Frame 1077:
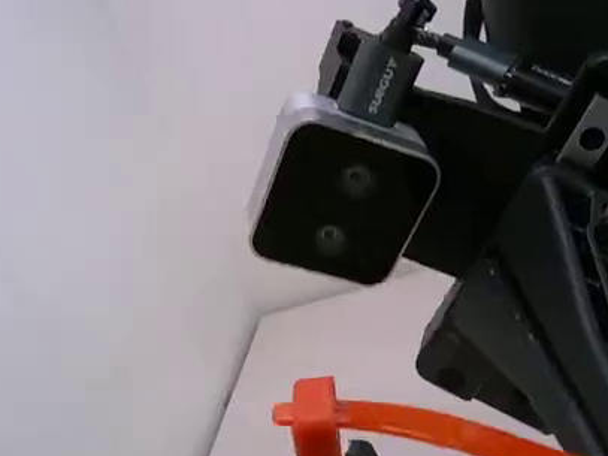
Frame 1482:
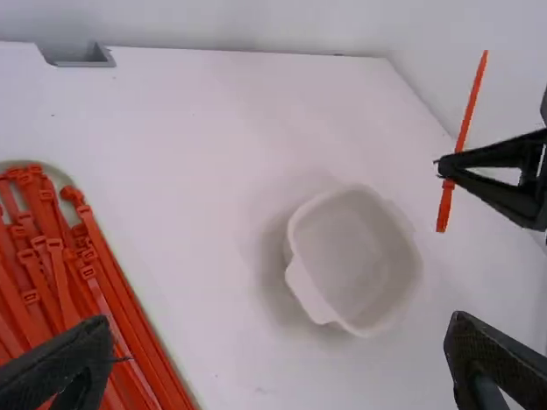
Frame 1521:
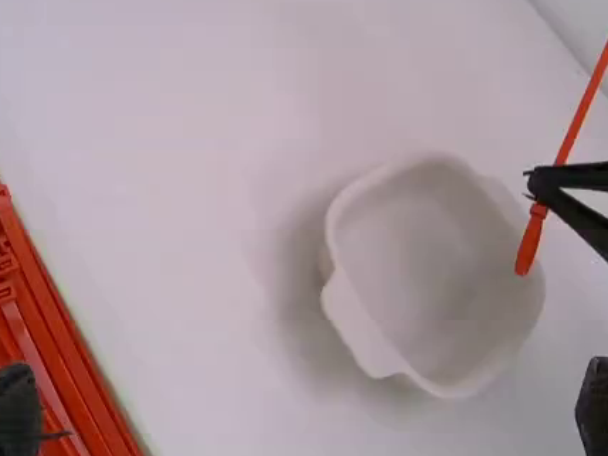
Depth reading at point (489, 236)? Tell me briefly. 441 mm, roughly.
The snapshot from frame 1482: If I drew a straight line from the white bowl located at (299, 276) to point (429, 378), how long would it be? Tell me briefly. Somewhere around 218 mm.
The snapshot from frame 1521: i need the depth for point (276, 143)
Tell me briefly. About 393 mm.
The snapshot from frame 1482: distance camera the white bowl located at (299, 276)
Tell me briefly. About 299 mm.
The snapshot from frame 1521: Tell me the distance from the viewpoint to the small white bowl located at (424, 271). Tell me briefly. Estimated at 411 mm.
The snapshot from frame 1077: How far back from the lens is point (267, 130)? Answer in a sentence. Its depth is about 981 mm.
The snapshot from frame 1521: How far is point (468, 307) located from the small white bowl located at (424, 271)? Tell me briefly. Estimated: 44 mm.
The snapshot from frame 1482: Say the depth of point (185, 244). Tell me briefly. Around 302 mm.
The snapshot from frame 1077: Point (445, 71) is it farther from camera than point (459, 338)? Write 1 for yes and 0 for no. 1
